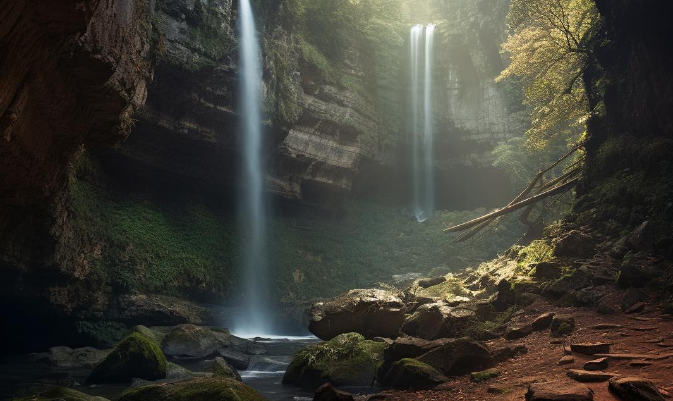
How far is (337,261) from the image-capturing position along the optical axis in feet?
97.0

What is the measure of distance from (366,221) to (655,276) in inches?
953

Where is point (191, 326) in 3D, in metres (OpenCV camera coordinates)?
(-4.63, 3.99, 14.97)

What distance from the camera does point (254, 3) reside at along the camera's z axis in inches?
942

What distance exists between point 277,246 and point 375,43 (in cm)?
1667

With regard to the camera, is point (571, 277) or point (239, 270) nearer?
point (571, 277)

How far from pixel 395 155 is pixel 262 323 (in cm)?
1593

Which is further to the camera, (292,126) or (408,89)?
(408,89)

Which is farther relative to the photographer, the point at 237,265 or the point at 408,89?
the point at 408,89

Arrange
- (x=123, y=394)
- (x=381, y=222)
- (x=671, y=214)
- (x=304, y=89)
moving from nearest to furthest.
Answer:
(x=123, y=394)
(x=671, y=214)
(x=304, y=89)
(x=381, y=222)

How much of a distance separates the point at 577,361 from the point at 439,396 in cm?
193

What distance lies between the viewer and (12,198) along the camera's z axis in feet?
32.0

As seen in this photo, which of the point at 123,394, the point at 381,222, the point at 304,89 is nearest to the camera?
the point at 123,394

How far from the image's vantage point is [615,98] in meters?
14.3

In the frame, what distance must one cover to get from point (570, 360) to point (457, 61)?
106ft

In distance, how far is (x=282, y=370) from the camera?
12292mm

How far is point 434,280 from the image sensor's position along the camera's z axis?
60.0 feet

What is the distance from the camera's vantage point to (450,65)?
35.6 m

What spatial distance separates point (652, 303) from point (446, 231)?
10586mm

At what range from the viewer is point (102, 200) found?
20090 millimetres

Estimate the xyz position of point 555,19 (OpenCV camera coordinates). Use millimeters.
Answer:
(8190, -6758, 17344)

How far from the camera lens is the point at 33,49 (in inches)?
245

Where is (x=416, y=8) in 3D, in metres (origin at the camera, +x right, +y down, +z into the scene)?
(6.57, -15.89, 38.09)
